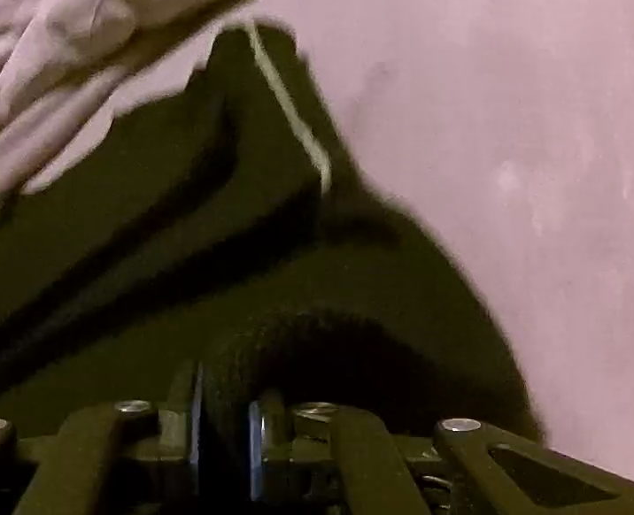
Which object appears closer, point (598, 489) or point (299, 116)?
point (598, 489)

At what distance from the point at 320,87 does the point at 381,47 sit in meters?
0.051

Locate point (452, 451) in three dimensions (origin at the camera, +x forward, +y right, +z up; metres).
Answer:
(0.087, 0.019, -0.026)

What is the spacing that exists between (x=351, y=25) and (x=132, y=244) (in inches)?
9.37

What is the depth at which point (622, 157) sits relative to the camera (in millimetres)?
269

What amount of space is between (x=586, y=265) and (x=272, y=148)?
0.199 m

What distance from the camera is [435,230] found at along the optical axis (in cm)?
30.1

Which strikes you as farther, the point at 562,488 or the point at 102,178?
the point at 102,178

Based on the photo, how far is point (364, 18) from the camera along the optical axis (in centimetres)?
48.2

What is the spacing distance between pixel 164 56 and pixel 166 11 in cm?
5.0

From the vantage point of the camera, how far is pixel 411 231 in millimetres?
288

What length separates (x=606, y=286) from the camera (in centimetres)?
23.3

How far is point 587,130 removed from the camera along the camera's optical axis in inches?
11.44

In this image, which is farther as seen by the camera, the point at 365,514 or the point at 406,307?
the point at 406,307

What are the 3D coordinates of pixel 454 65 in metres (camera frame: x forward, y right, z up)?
(0.379, 0.084, 0.113)

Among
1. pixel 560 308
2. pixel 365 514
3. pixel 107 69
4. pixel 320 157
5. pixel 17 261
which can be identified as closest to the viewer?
pixel 365 514

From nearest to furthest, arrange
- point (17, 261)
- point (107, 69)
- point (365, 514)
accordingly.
point (365, 514)
point (17, 261)
point (107, 69)

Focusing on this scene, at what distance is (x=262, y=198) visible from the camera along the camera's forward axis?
35.6 cm

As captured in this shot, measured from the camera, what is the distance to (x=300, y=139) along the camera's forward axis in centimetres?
36.9

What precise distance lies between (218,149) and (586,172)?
0.725 ft

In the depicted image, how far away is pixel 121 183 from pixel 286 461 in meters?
0.449

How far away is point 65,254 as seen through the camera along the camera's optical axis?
0.463 m

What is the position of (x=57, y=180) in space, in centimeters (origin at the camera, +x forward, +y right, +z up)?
(58.3, -24.0, 7.1)
